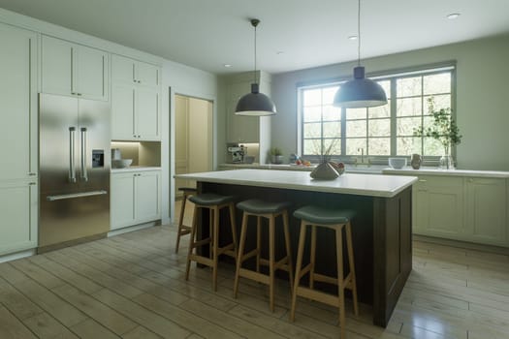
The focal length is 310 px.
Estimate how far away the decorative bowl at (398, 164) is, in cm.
447.7
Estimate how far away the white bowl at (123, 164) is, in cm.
448.0
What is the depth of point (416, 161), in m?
4.301
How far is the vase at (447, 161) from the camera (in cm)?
421.5
